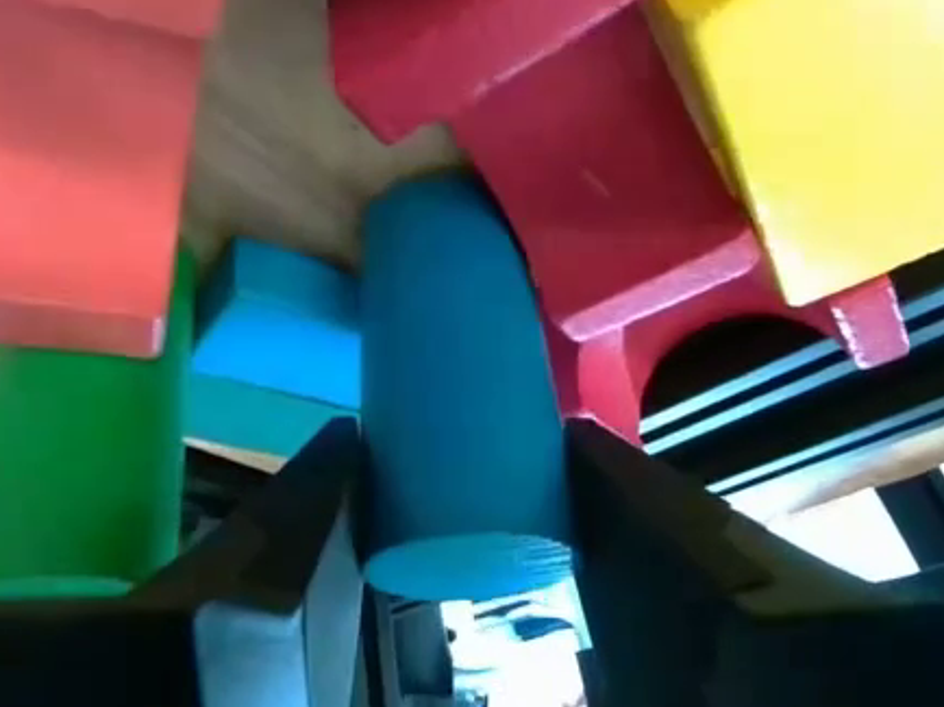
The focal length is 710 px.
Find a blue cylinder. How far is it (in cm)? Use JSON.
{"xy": [460, 407], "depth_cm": 8.7}
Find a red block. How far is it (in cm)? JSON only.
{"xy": [64, 83], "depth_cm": 7.8}
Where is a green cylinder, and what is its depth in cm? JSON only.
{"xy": [64, 497], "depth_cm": 8.4}
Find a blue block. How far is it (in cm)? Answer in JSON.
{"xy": [277, 305], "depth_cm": 12.1}
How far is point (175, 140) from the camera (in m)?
0.085
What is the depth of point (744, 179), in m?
0.087
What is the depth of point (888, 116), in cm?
7.9
